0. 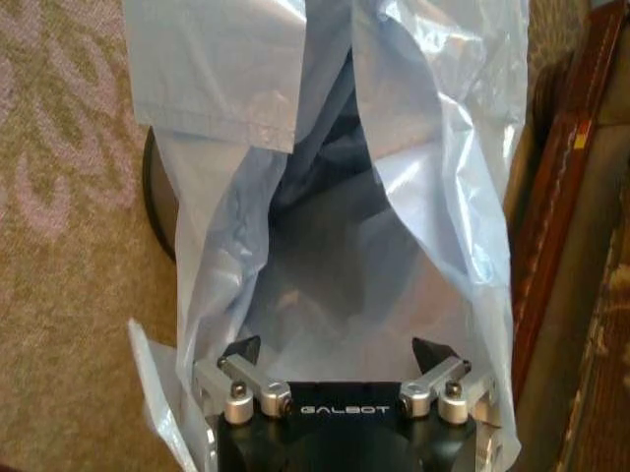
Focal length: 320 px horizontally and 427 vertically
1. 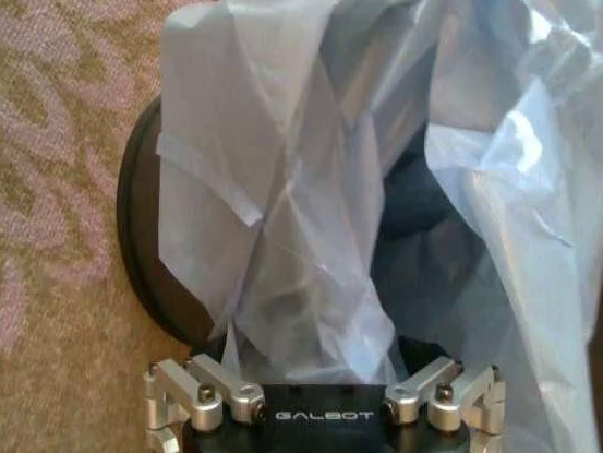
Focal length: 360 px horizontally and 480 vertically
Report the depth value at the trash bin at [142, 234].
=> 31.7 cm
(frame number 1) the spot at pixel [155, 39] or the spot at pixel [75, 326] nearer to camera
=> The spot at pixel [75, 326]
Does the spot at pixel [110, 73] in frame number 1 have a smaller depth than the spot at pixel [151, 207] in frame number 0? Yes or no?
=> Yes
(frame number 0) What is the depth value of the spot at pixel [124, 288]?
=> 40.2 cm
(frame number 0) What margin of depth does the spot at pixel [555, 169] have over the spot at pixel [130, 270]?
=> 30.0 cm
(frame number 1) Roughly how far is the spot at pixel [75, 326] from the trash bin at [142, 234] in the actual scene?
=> 8.4 cm
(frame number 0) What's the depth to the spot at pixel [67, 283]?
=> 37.1 cm
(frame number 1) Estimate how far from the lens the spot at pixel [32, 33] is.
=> 29.1 cm
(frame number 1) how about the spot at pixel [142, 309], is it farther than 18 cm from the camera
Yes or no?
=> Yes
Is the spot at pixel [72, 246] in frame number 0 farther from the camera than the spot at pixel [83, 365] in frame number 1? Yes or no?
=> Yes
